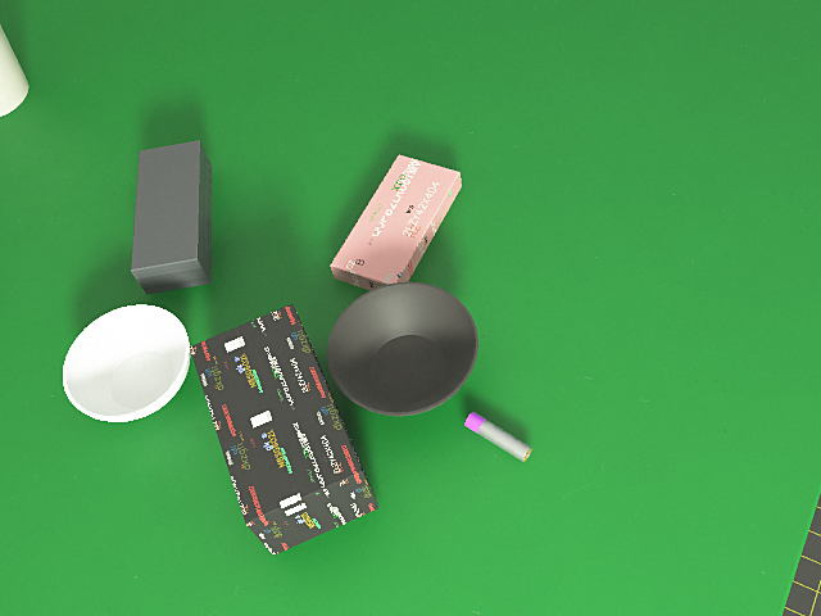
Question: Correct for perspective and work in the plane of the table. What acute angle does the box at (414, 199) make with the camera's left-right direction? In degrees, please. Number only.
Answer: 64

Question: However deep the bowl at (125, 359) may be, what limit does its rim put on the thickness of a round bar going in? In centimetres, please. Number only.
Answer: 8.2

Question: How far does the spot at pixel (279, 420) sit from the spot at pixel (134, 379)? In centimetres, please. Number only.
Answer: 14.8

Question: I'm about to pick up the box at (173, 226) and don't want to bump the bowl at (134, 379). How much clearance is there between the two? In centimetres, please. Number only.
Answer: 3.1

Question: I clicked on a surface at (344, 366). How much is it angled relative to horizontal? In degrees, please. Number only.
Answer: 56

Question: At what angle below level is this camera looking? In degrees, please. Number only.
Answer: 57

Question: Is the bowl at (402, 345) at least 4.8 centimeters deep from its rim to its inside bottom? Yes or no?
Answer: no

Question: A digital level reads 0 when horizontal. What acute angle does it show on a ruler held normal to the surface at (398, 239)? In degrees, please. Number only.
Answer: 90

